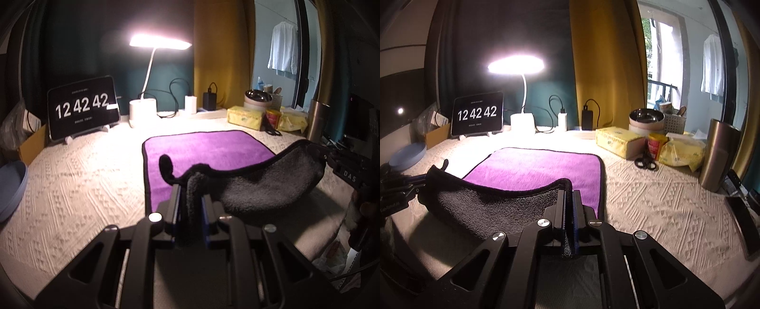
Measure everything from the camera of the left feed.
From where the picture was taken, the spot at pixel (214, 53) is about 462 mm away.
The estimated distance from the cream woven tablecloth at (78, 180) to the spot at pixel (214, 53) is 590 mm.
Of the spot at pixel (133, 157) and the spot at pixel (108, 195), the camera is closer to the spot at pixel (108, 195).
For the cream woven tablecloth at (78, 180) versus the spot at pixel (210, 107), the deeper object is the spot at pixel (210, 107).
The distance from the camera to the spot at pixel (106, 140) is 343 mm.
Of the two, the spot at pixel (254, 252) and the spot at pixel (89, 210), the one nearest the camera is the spot at pixel (254, 252).
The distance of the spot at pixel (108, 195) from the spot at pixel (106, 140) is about 204 mm.
